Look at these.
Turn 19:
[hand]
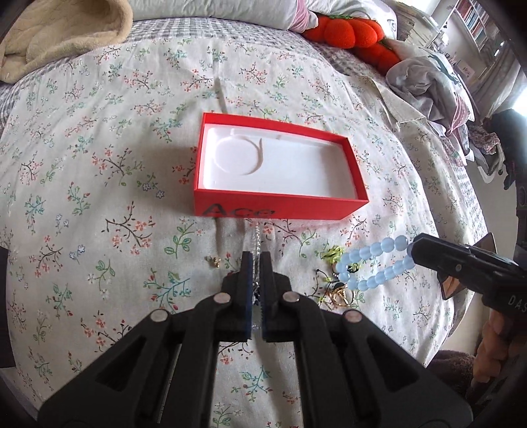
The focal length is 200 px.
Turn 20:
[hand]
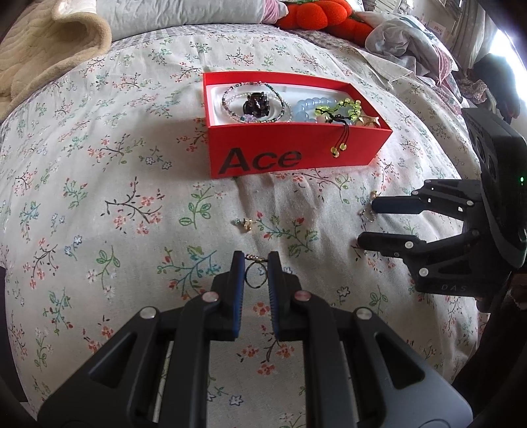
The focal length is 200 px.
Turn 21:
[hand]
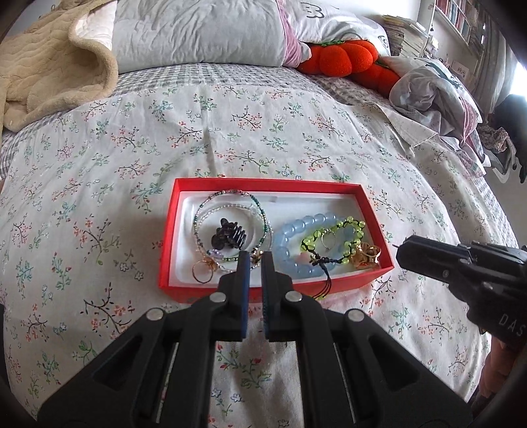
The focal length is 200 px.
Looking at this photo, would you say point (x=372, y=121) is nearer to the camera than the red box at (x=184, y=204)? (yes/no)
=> No
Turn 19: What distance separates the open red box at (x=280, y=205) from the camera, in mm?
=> 186 mm
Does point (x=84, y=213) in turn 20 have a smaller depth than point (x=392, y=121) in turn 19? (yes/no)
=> Yes
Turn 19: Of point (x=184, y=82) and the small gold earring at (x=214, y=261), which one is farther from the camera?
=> Point (x=184, y=82)
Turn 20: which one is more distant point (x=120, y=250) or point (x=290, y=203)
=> Point (x=290, y=203)
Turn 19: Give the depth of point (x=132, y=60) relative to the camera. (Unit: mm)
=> 256 mm
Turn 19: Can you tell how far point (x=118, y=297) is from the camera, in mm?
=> 146 mm
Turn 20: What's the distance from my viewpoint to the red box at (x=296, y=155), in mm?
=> 166 mm
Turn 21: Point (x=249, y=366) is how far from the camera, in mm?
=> 126 mm
